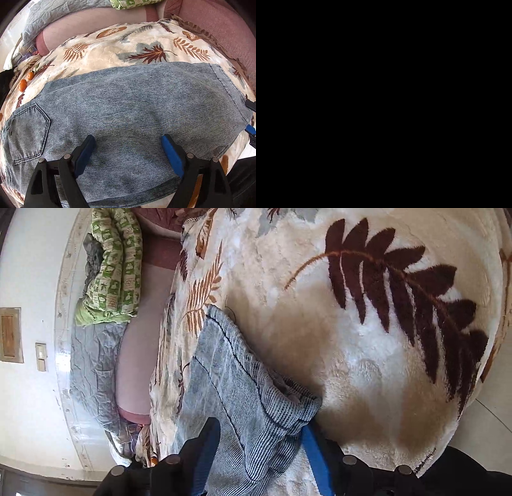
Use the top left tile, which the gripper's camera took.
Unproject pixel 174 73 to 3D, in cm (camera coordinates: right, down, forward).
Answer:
(7.5, -5.7, 13.6)

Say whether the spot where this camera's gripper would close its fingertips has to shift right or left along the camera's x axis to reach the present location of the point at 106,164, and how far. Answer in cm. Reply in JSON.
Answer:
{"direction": "left", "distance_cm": 2.2}

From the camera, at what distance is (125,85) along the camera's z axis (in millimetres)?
133

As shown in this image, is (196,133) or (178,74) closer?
(196,133)

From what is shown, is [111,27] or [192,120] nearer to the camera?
[192,120]

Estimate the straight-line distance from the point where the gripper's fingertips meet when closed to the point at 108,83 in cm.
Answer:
7.9

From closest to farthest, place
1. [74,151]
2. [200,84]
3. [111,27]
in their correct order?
[74,151] → [200,84] → [111,27]

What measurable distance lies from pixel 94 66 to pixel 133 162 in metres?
0.194

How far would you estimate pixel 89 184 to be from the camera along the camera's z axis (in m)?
0.076

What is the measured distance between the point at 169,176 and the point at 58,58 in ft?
1.400

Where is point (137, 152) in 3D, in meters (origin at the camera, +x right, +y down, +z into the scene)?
(0.010, 0.043, 0.092)

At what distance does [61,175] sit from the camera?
0.044 m

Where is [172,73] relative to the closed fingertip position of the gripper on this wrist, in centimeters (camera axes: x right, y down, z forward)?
(7.3, -9.4, 0.7)

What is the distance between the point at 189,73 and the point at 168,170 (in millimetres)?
163

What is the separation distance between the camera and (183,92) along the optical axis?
12.1 centimetres

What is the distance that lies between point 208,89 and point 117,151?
0.163 m

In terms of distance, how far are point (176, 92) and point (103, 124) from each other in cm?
10.5

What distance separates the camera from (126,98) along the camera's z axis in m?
0.124

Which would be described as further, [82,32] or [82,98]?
[82,32]

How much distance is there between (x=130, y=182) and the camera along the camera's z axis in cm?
7.6

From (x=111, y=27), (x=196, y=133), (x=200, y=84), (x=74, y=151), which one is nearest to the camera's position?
(x=74, y=151)

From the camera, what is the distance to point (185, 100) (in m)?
0.117

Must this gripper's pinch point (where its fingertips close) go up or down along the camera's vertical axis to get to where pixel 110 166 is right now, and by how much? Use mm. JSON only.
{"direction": "down", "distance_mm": 22}

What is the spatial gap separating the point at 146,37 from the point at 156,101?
25.6 cm

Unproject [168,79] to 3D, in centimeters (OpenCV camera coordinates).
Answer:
(6.1, -4.5, 13.2)

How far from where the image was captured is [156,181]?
74mm

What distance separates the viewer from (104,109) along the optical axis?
121 mm
